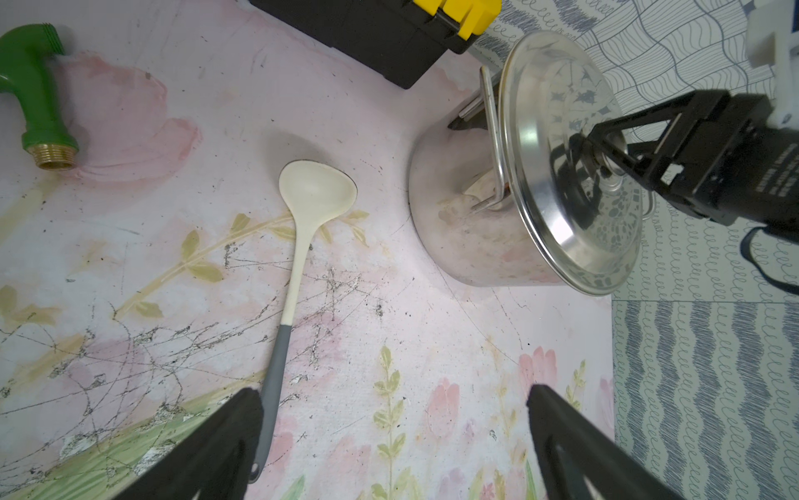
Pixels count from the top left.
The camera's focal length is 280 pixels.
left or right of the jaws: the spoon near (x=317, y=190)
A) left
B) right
A)
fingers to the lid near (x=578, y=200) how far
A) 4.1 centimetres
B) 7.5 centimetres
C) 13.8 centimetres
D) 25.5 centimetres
D)
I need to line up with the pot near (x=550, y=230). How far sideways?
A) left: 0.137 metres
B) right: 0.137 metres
B)
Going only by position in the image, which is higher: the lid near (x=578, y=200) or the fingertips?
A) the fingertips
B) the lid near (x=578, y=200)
B)
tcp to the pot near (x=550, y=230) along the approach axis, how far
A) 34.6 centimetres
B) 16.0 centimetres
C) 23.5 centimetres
B)
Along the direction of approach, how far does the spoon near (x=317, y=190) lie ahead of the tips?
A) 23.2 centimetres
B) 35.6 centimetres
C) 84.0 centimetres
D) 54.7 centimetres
A)
